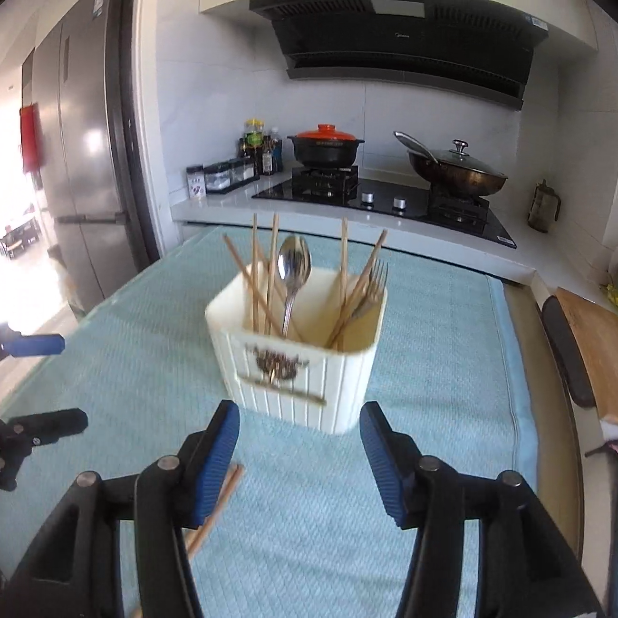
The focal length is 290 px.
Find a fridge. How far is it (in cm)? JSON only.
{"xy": [92, 207], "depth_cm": 87.1}
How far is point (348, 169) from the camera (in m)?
0.846
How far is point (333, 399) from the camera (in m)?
0.260
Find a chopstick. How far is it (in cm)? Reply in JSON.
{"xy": [354, 297], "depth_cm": 31.7}
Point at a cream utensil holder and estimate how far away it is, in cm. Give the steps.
Location: (306, 385)
Edges: (207, 321), (372, 362)
Apparent size = √((372 - 207)² + (362 - 321)²) = 170 px
Real size ≈ 15.0 cm
Depth = focal length · real size / apparent size = 290 · 15.0 / 170 = 25.6 cm
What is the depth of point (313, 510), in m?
0.238
